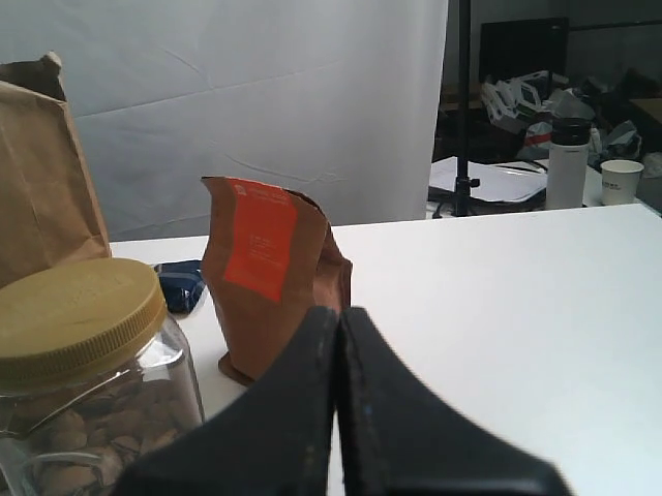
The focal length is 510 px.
Query: Could you estimate how far the surface at 427,58 is from the camera? Round it. Spell it out.
Result: ninety-eight centimetres
Query: Given the surface at 320,320 and the surface at 92,458, return the one farther from the camera.
Result: the surface at 92,458
Query: Distance of the surface at 92,458 relative to the surface at 427,58? Round it. Spell it out.
Result: ninety-one centimetres
Query: Is it more than 23 centimetres from the camera to the surface at 211,337?
Result: yes
Query: Estimate the distance from the camera to the surface at 73,453. Round it. Spell it out.
Result: twenty-four centimetres
Query: Which one is farther, camera-wise: the surface at 267,271 or the surface at 40,453?
Result: the surface at 267,271
